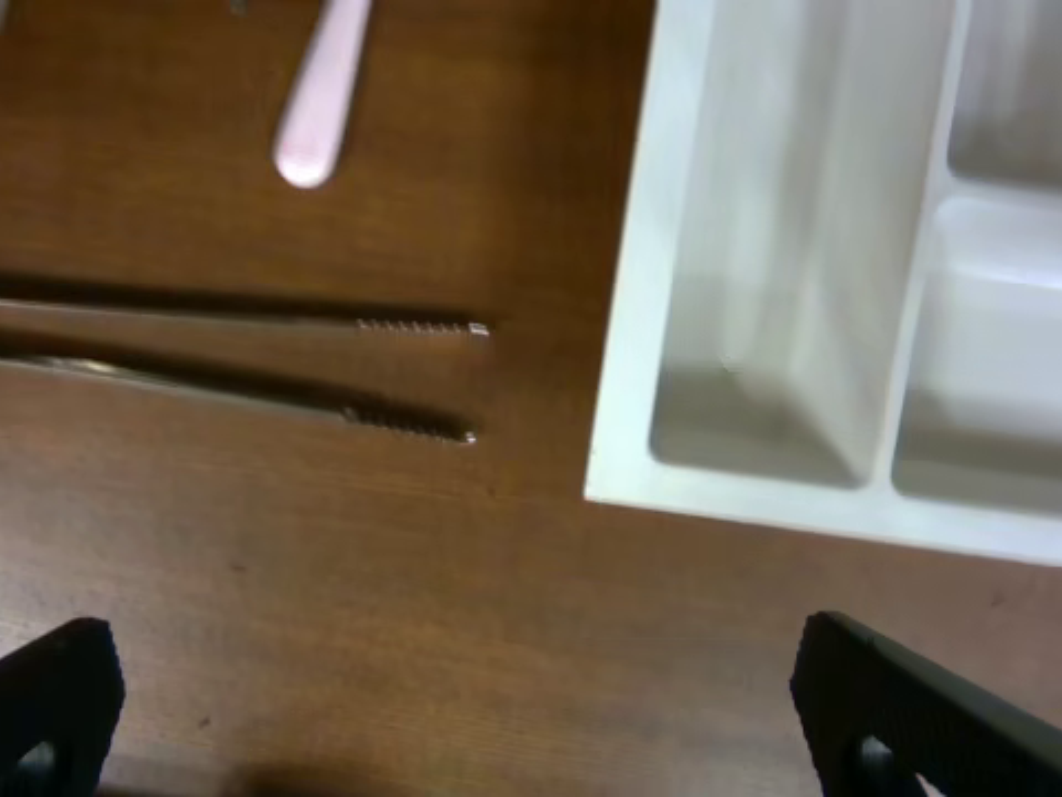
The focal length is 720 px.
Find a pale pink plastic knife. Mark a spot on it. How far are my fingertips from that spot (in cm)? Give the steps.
Where the fingertips would meet: at (453, 655), depth ~ 9.5 cm
Pale pink plastic knife: at (315, 114), depth ~ 26.6 cm
Forward = object depth - fingertip depth = 26.6 - 9.5 = 17.1 cm
Right of the fingertips ~ -5.3 cm
Down from the fingertips ~ -14.0 cm
Distance = sqrt(forward**2 + right**2 + down**2) = sqrt(17.1**2 + (-5.3)**2 + (-14.0)**2) = 22.7 cm
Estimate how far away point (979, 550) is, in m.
0.223
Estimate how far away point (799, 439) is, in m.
0.259
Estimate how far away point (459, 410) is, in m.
0.274
